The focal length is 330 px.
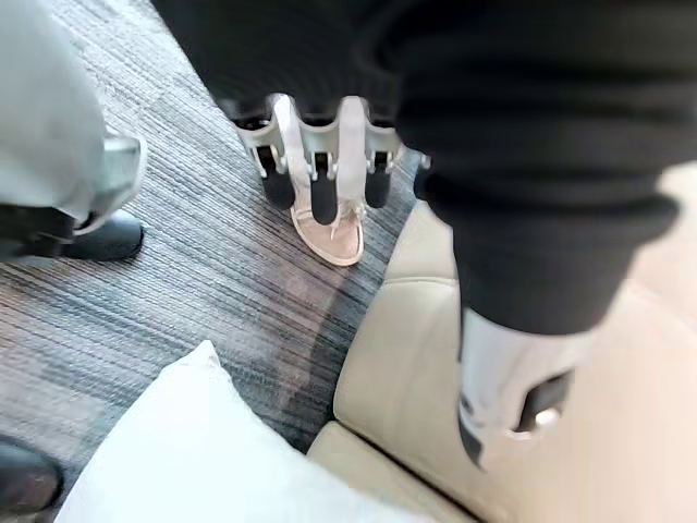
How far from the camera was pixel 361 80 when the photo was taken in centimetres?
6.9

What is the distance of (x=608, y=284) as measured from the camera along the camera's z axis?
0.205 feet

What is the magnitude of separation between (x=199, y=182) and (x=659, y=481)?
572mm

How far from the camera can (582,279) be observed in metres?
0.061

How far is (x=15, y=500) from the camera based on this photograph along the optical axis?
0.318 m

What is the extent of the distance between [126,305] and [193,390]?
0.536 ft

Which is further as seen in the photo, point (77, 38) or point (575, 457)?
point (77, 38)

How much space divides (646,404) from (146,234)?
21.50 inches

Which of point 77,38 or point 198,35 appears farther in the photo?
point 77,38

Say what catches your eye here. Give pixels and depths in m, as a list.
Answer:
- cushion [196,457]: 0.266 m

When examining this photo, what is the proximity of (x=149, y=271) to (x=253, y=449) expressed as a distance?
298mm

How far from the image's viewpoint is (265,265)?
0.513 m

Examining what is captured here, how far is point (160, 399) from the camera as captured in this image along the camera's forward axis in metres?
0.346

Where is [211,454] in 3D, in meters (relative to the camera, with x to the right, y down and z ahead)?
(-0.116, 0.147, 0.264)

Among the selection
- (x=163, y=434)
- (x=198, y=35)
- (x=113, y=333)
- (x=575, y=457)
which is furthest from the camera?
(x=113, y=333)

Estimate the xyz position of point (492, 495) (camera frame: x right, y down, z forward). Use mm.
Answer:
(93, 154, 226)

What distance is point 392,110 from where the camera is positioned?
0.238 feet

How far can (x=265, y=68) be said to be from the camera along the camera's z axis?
0.071 metres
